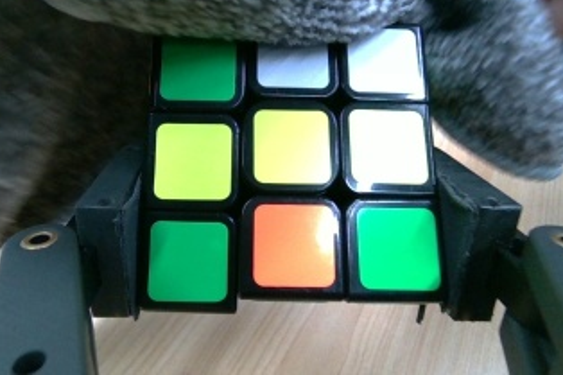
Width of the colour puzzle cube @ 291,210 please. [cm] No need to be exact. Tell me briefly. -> Around 6 cm across.
